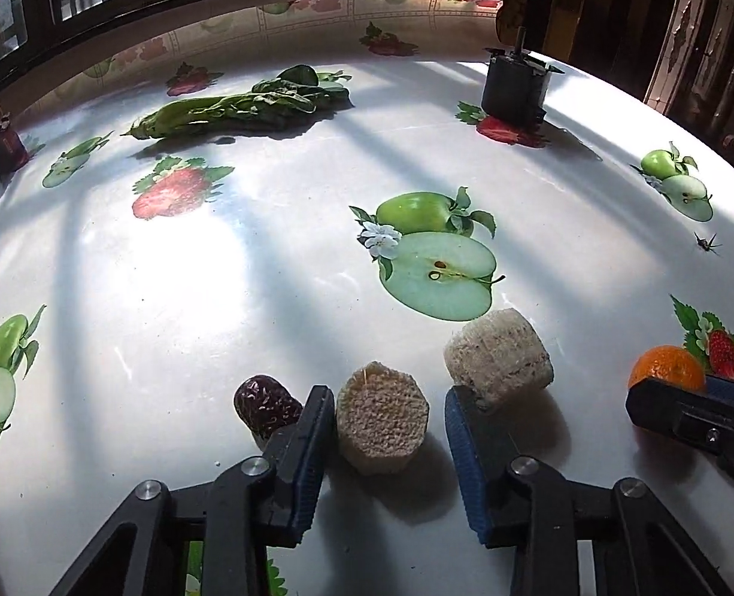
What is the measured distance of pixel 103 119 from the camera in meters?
0.327

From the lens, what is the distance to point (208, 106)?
10.18 inches

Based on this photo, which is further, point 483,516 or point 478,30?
point 478,30

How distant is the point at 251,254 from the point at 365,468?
11.8cm

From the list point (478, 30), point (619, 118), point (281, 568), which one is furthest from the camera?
point (478, 30)

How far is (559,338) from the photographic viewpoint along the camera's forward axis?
5.79 inches

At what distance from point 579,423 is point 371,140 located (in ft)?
0.731

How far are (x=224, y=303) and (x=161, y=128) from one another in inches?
8.00

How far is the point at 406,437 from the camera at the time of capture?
10.2cm

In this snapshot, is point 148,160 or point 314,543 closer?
point 314,543

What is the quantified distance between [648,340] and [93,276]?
30.1cm

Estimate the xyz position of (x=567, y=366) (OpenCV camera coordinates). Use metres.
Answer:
(0.085, 0.029, 0.138)

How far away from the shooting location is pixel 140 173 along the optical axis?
0.765 feet

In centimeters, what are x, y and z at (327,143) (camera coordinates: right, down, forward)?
(-3.0, -11.0, 24.6)

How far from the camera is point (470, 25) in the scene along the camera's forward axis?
1.428ft

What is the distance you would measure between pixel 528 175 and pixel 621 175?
0.104 metres

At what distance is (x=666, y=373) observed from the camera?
102mm

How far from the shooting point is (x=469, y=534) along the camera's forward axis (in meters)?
0.100

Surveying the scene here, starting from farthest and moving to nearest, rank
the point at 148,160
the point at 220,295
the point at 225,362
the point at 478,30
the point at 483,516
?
the point at 478,30 → the point at 148,160 → the point at 220,295 → the point at 225,362 → the point at 483,516

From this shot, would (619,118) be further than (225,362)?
Yes

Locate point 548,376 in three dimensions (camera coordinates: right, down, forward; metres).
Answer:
(0.060, 0.027, 0.111)

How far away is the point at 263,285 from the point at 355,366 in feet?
0.193

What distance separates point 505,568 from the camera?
0.299 feet
